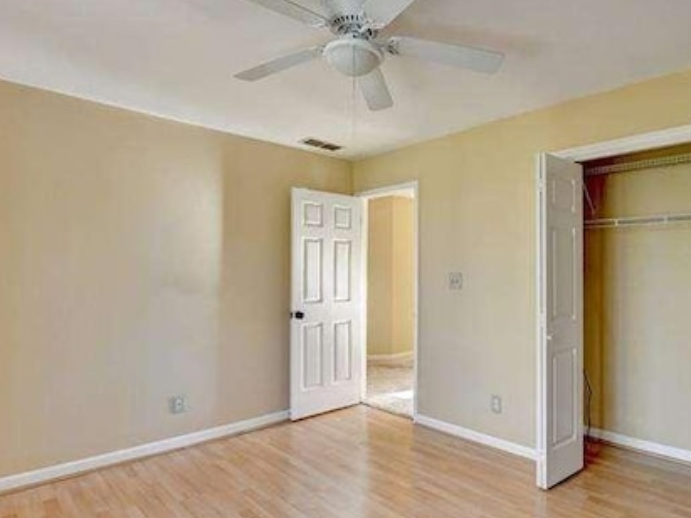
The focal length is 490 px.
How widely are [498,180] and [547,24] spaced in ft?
5.00

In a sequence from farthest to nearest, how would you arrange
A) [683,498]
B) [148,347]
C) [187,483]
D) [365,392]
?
[365,392], [148,347], [187,483], [683,498]

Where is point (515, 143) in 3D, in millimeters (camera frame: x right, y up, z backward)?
(1271, 856, -3521)

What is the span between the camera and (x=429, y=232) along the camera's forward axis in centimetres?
424

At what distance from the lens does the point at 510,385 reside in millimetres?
3503

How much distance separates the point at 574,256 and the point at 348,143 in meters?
2.25

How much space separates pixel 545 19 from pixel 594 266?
2122 millimetres

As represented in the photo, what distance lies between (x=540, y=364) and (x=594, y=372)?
3.48 feet

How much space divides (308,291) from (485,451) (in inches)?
80.0

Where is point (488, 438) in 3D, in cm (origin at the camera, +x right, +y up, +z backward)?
(111, -138, -364)

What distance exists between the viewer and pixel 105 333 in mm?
3651

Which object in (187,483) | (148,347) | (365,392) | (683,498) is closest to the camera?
(683,498)

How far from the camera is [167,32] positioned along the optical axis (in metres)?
2.55

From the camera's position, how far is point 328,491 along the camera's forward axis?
118 inches

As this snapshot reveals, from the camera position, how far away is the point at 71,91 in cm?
345

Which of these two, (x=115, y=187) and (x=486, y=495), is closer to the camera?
(x=486, y=495)

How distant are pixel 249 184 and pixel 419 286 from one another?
1.70 metres

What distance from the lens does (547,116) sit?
3305 mm

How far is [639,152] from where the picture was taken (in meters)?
3.11

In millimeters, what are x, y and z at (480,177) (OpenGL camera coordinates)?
(1077, 645, -3788)

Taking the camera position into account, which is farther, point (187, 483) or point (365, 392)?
point (365, 392)

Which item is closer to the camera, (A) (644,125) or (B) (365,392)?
(A) (644,125)

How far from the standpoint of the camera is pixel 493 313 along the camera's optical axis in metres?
3.64
